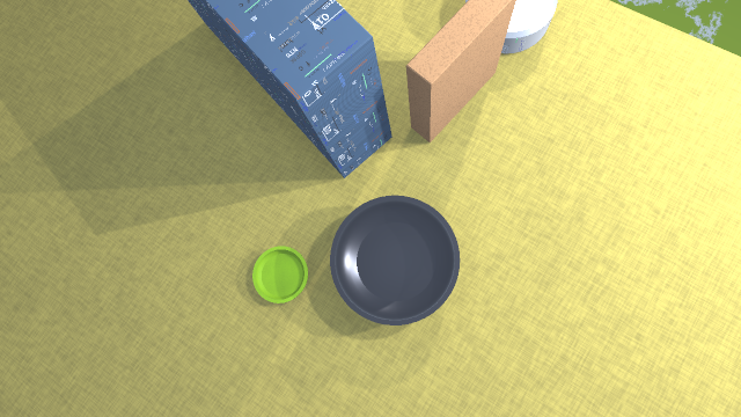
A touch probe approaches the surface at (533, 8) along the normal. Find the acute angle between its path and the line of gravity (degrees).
0°.
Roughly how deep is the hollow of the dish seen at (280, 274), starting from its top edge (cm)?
0.6 cm.
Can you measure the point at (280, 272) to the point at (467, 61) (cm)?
25.1 cm.
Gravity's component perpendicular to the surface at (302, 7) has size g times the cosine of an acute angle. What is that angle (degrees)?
0°.
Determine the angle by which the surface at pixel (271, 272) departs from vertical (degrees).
90°.
